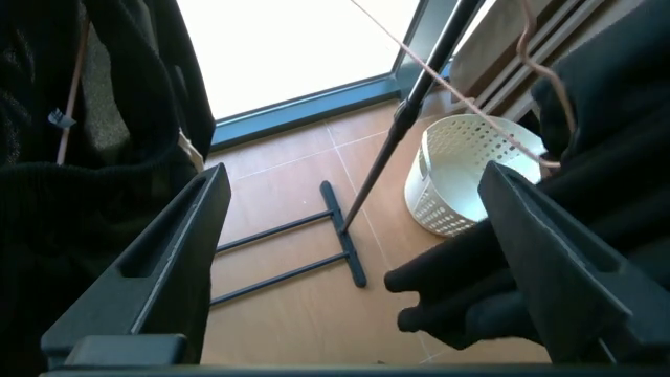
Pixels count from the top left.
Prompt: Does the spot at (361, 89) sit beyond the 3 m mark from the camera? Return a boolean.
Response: false

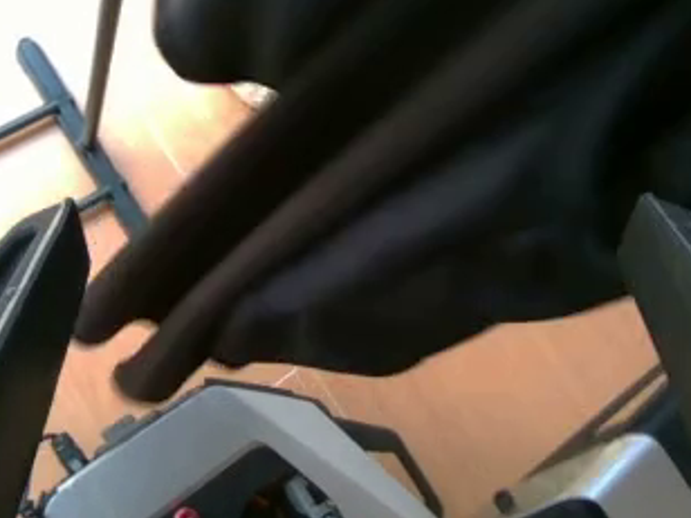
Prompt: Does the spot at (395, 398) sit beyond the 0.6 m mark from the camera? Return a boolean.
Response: true

